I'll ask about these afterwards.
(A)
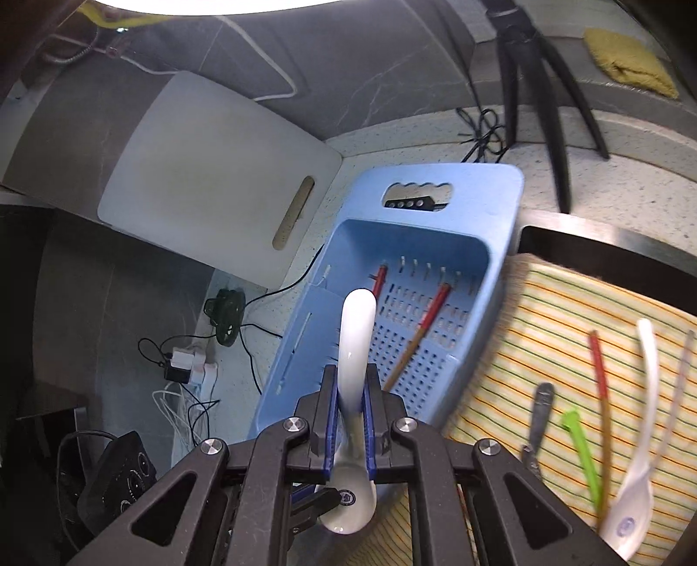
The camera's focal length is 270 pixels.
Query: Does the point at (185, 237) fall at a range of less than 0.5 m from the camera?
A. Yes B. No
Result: A.
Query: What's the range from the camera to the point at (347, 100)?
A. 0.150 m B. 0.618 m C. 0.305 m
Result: C.
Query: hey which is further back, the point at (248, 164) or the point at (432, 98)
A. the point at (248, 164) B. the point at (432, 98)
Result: A.
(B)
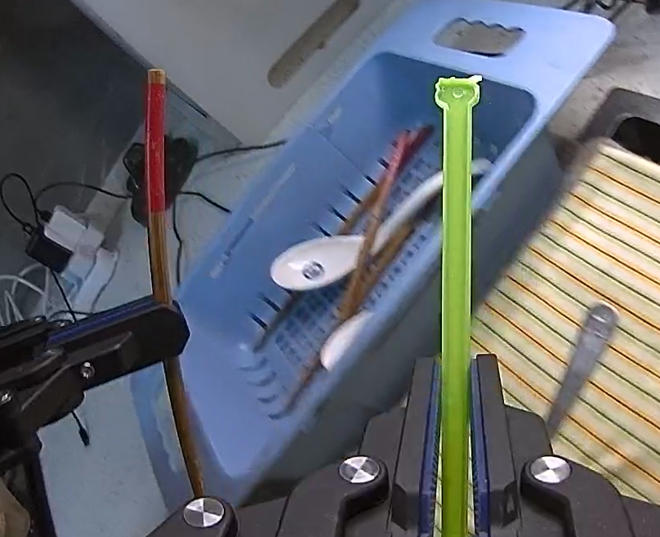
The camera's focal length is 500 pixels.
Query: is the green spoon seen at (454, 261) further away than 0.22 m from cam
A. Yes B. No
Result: B.
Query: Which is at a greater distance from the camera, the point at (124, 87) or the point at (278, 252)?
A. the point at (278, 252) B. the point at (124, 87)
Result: B.
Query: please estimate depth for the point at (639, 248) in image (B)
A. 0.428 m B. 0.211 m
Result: B.
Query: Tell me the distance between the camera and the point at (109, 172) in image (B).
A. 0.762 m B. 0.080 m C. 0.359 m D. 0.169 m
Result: A.
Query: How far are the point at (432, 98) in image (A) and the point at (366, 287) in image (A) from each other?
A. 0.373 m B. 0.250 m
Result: B.
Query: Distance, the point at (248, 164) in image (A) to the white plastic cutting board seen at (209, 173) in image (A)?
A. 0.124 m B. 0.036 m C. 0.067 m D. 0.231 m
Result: C.
